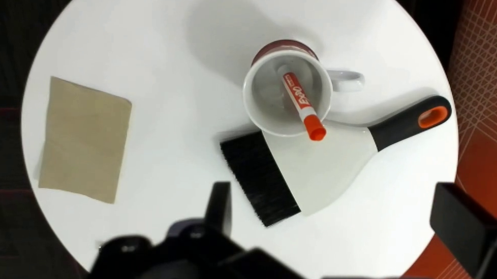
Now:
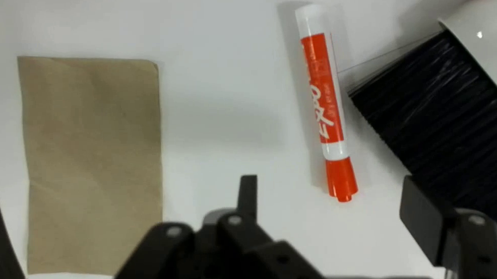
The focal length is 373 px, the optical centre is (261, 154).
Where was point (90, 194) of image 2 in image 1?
[81, 154]
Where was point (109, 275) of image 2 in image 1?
[83, 194]
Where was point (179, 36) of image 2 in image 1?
[144, 94]
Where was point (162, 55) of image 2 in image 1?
[134, 99]
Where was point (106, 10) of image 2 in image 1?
[108, 71]
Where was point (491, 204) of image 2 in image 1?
[264, 200]
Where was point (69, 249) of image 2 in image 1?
[63, 178]
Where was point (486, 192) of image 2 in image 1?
[263, 196]
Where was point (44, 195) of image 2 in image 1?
[55, 149]
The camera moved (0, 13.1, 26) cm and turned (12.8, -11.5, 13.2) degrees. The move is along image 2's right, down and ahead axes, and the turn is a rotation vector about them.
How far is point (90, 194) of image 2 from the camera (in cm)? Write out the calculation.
Match in image 1: (81, 154)
Lens distortion: small
Corrected for the turn = (81, 154) rotated by (-12.8, 11.5, -13.2) degrees = (175, 267)
Parallax in x = 175 − 90 = 85 px
Pixels from centre = 175 − 261 = -86 px
Depth = (focal length × move right − pixels from centre × move ahead) ÷ parallax = (373 × 0 − (-86) × 26) ÷ 85 = (0 − (-2236)) ÷ 85 = 2236 ÷ 85 = 26.3 cm
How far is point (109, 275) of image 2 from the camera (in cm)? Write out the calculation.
Match in image 1: (83, 194)
Lens distortion: small
Corrected for the turn = (83, 194) rotated by (-12.8, 11.5, -13.2) degrees = (183, 307)
Parallax in x = 183 − 109 = 74 px
Pixels from centre = 183 − 261 = -78 px
Depth = (focal length × move right − pixels from centre × move ahead) ÷ parallax = (373 × 0 − (-78) × 26) ÷ 74 = (0 − (-2028)) ÷ 74 = 2028 ÷ 74 = 27.4 cm
